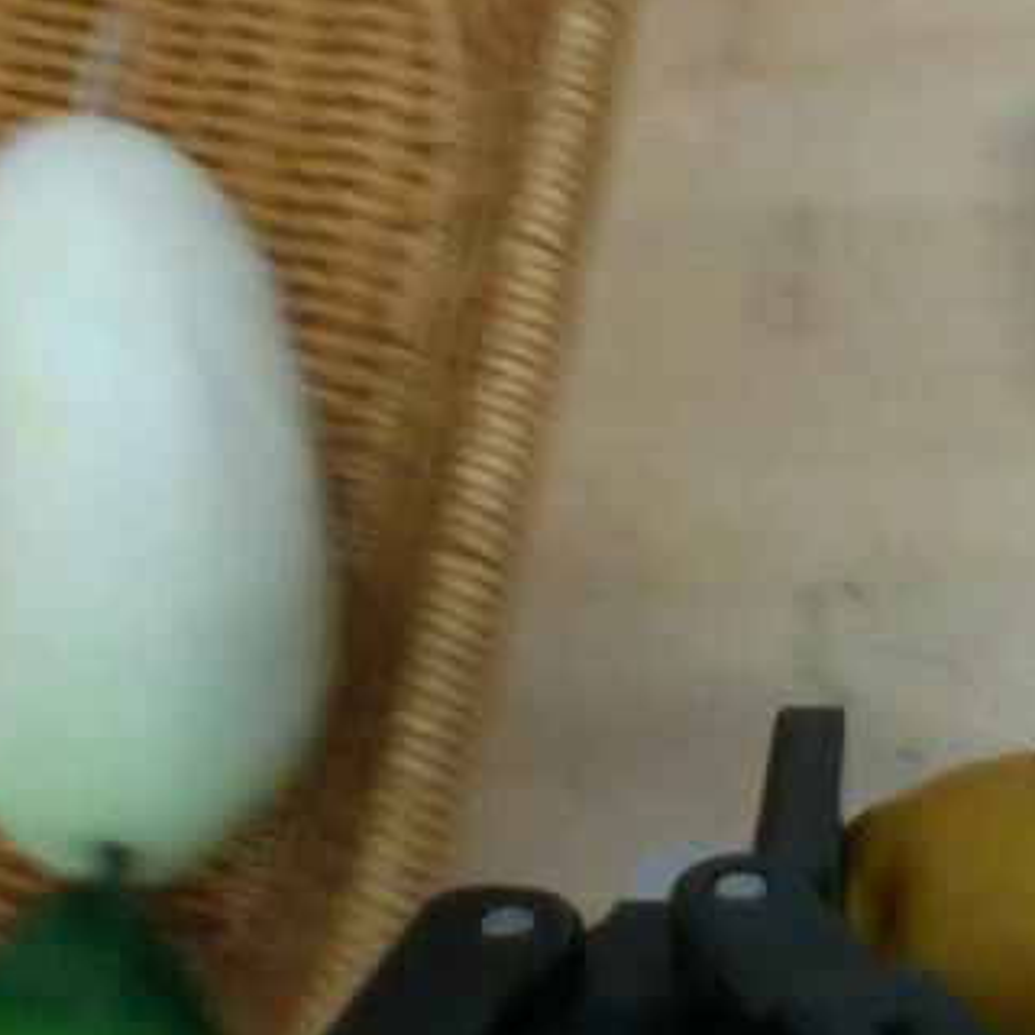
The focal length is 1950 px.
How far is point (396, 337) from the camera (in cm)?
34.7
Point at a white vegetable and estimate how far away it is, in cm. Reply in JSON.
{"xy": [134, 612], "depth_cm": 29.3}
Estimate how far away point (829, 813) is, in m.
0.166
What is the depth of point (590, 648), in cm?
33.2
